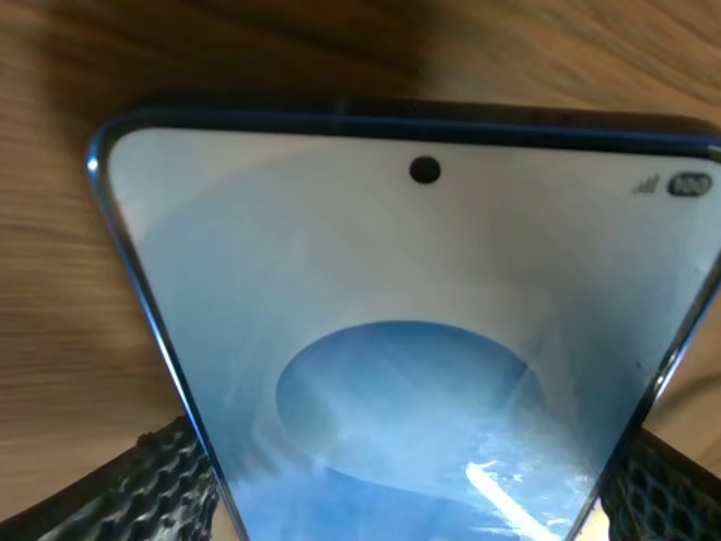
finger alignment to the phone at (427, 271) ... 0.1 inches right, then 1.8 inches up
